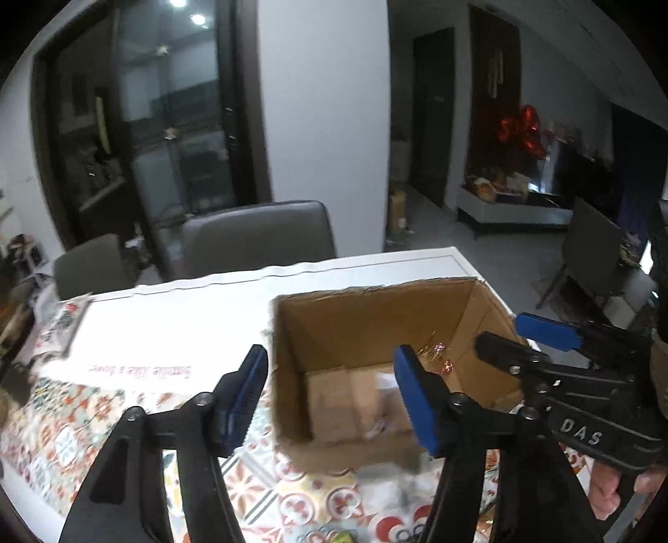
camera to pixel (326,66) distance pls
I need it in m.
About 0.836 meters.
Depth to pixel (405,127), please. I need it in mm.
About 2900 millimeters.
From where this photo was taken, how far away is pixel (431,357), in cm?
About 34.6 centimeters.
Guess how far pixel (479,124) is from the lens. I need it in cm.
About 170.2 centimeters.
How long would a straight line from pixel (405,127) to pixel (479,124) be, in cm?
About 141.1 centimeters.
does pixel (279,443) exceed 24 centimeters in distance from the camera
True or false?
False.
